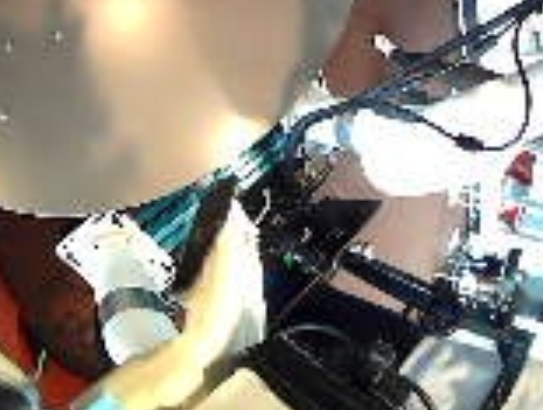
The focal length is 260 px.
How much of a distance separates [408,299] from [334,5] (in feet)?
2.555

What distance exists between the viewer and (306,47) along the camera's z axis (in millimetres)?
381

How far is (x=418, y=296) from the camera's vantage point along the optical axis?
69.8 centimetres

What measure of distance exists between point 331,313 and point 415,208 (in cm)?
224.9

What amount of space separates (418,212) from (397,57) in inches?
74.57

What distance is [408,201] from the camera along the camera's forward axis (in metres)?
2.511

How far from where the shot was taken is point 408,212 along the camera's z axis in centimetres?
257.6

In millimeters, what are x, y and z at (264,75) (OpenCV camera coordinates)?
(-18, -188, 370)

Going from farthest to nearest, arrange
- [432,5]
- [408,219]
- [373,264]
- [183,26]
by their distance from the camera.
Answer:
[408,219] > [432,5] > [373,264] > [183,26]

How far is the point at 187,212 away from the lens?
1.594 ft

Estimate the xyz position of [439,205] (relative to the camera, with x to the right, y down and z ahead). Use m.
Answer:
(2.151, 0.144, 3.141)

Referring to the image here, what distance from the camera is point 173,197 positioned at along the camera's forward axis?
0.464 m

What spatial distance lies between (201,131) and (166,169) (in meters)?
0.070

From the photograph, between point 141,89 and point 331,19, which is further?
point 331,19

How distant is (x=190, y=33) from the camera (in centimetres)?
29.3

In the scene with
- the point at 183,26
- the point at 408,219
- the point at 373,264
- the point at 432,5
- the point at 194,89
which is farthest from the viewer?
the point at 408,219

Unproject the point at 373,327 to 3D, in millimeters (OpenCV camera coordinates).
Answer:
(277, 398, 798)

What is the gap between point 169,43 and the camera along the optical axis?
0.946 ft

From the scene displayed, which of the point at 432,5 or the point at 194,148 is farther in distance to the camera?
the point at 432,5

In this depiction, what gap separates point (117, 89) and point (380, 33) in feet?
5.936

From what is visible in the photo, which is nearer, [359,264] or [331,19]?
[331,19]

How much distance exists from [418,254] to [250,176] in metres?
3.298

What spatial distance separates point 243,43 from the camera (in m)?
0.331
